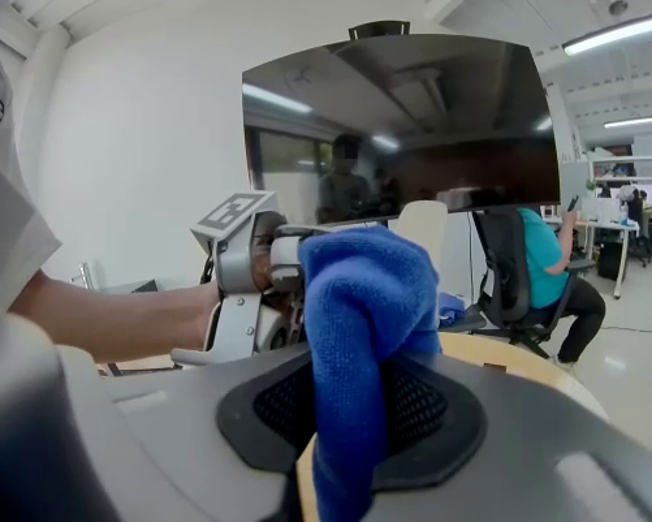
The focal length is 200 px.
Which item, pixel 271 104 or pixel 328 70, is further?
pixel 271 104

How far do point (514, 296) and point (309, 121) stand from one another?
1.24 m

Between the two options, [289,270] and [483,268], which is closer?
[289,270]

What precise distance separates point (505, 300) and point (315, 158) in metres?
1.17

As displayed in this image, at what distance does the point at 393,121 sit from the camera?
0.53 meters

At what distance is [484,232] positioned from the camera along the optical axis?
90.7cm

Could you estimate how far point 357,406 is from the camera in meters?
0.08

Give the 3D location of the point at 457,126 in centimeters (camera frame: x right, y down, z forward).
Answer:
(42.5, -44.8, 47.1)

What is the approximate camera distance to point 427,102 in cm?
47.4

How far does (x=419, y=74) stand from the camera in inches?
17.64

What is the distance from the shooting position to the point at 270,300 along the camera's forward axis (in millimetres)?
158

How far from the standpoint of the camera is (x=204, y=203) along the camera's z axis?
3.229 ft

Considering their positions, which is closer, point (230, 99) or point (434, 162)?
point (434, 162)

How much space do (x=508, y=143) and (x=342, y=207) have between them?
64.7 cm

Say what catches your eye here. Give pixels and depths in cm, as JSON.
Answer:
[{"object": "blue cloth", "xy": [365, 305], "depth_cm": 8.1}]

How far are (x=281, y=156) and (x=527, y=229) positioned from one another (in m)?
1.07

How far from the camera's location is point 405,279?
84 millimetres

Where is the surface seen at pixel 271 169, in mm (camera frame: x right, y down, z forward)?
(-209, -332, 677)
